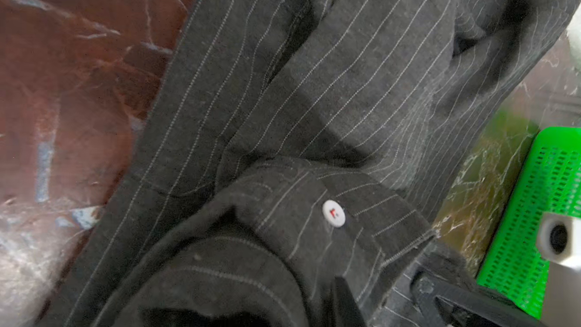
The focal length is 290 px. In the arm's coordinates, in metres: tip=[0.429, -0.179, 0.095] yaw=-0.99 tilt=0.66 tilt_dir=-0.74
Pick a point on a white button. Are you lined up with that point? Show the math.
White button: at (333, 212)
Where the gripper would land if it went straight down: (213, 188)
Error right in the image ≈ 0.026 m
Error up in the image ≈ 0.009 m (measured parallel to the ground, though from here the point appears below the landing spot)
Image right, in the arm's axes = (cos(yaw), sin(yaw)) = (cos(-0.99), sin(-0.99)) = (0.549, -0.836)
Image up, in the arm's axes = (-sin(yaw), cos(yaw)) = (0.836, 0.549)
Move = error right × image right + error up × image up = 0.026 × (0.549, -0.836) + 0.009 × (0.836, 0.549) = (0.022, -0.017) m
Target = tip + move = (0.429, -0.179) + (0.022, -0.017) = (0.451, -0.196) m
Distance to move = √(0.022² + (-0.017)²) = 0.028 m
Lined up (within 0.02 m)? 0.028 ≥ 0.02, so no
